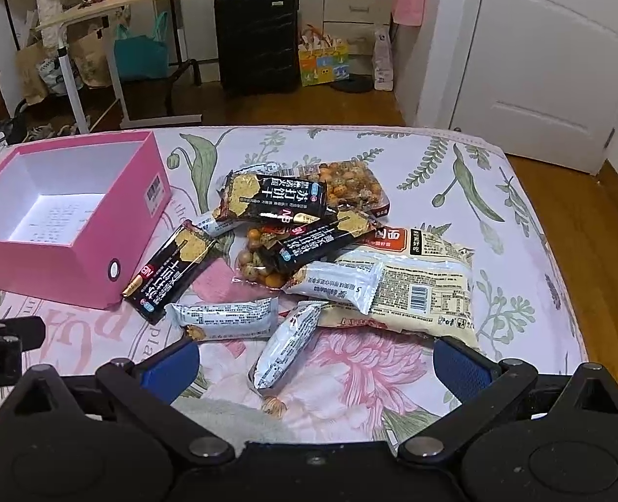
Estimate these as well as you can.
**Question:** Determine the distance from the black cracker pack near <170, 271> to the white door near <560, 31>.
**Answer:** 145.5 centimeters

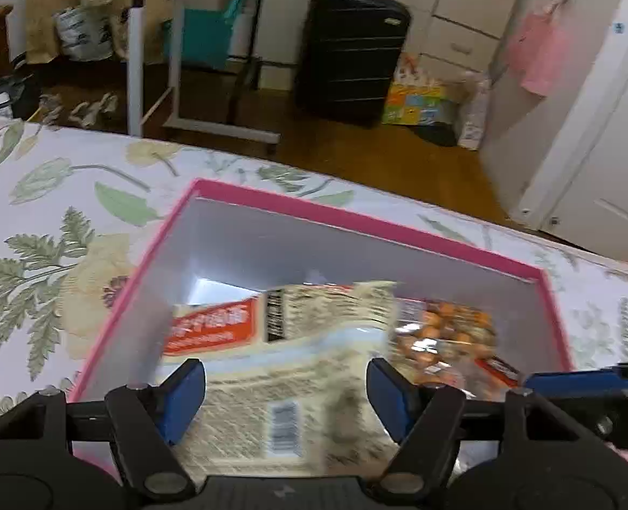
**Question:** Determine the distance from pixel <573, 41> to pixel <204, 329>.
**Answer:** 142.2 centimeters

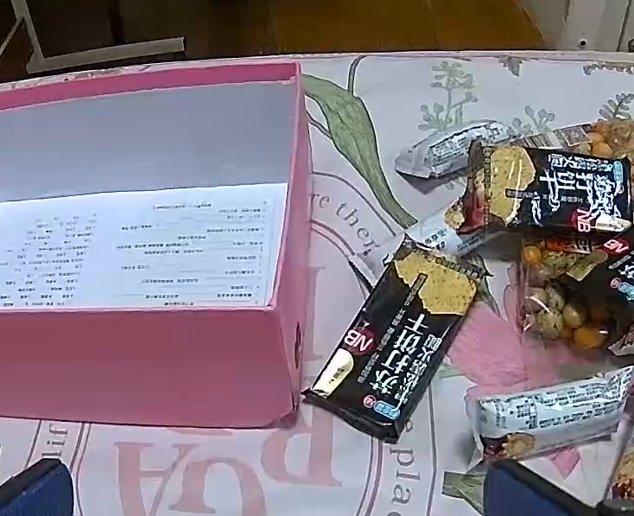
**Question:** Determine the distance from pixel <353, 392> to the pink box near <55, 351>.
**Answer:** 16.0 centimeters

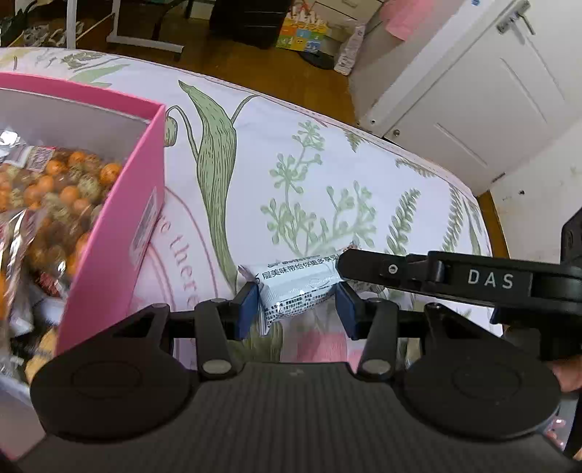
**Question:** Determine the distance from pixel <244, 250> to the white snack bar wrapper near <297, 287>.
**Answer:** 8.6 centimeters

